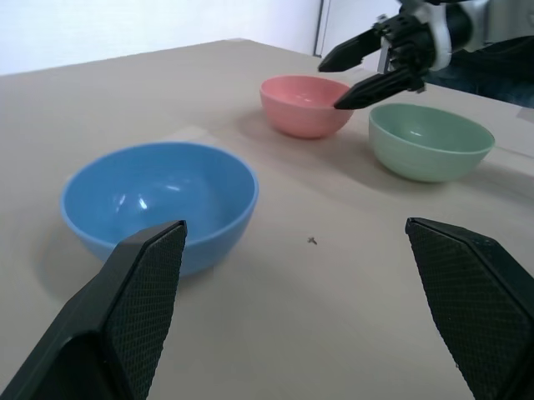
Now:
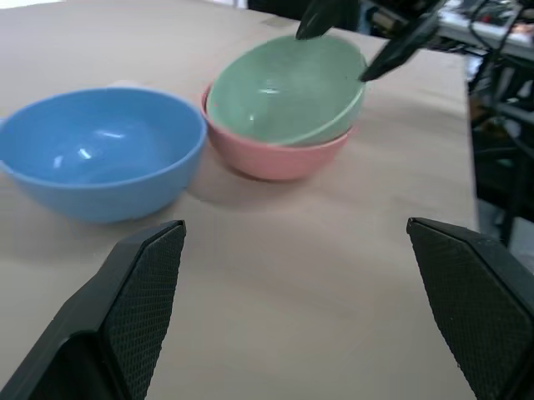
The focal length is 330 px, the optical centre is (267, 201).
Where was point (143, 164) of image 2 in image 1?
[193, 220]
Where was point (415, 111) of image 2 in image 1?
[500, 172]
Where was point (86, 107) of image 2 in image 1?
[147, 160]
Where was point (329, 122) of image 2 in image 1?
moved
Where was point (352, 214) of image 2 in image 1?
[414, 300]
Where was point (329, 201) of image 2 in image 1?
[388, 280]
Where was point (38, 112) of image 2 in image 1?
[103, 166]
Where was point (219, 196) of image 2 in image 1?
[264, 262]
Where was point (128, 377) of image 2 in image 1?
on the gripper
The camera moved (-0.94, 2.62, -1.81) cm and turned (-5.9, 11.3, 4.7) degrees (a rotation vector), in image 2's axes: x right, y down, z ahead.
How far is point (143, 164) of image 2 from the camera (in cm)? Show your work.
Match in image 1: (193, 220)
Lens distortion: small
Without the rotation = (193, 220) rotated by (5.9, -11.3, -4.7) degrees = (121, 195)
Parallax in y = 195 - 164 = 31 px
Pixels from centre = 195 - 201 = -6 px
Depth = (focal length * move down - pixels from centre * move ahead) / parallax = (330 * 2.62 - (-6) * (-1.81)) / 31 = (864.6 - 10.86) / 31 = 853.74 / 31 = 27.5 cm
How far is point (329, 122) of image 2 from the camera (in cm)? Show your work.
Match in image 1: it moved, so can't triangulate
Estimated depth ≈ 23.5 cm
